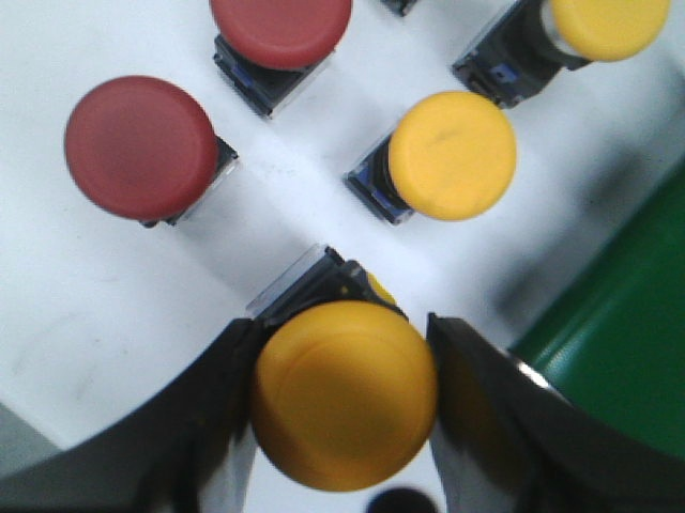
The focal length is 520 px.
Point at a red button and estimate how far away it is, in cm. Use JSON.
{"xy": [141, 150], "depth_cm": 13.7}
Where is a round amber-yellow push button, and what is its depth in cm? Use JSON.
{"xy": [603, 29], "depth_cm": 15.4}
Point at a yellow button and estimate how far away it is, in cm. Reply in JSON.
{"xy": [346, 382], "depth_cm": 10.0}
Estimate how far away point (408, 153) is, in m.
0.150
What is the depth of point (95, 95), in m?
0.135
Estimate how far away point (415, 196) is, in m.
0.152
